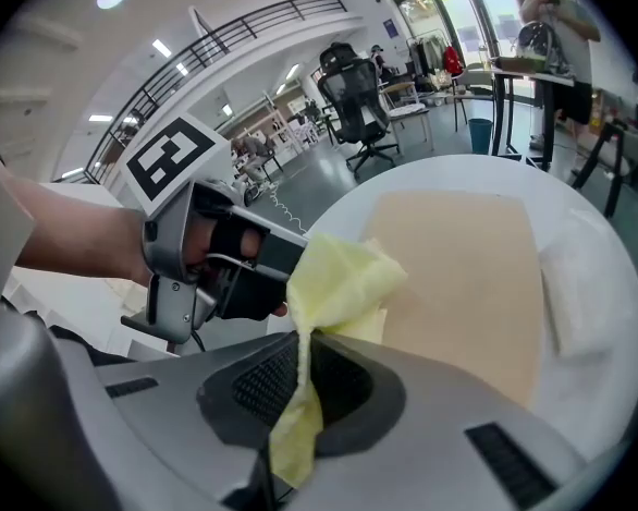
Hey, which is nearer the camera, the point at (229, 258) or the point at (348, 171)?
the point at (229, 258)
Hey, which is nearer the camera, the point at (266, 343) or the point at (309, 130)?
the point at (266, 343)
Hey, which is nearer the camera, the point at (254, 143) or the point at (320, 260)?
the point at (320, 260)
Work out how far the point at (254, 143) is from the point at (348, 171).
approx. 81.3 inches
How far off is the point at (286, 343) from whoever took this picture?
approx. 3.3 inches
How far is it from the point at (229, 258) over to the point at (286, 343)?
approx. 2.6 inches
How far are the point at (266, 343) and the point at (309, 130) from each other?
approx. 208.7 inches
